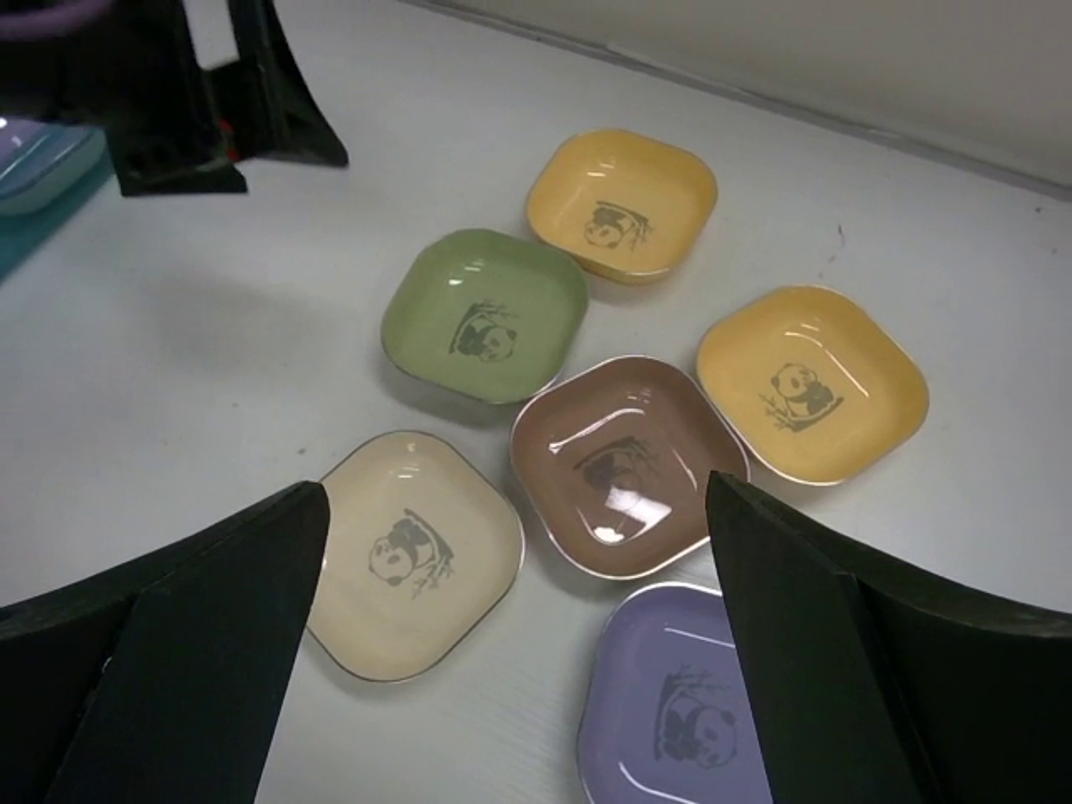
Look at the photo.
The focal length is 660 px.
Image-space vertical direction of the purple plate at pixel (667,729) relative to the brown plate at pixel (615,451): up or down? down
Is the brown plate at pixel (615,451) too wide to fit between gripper fingers that open to 8 cm? yes
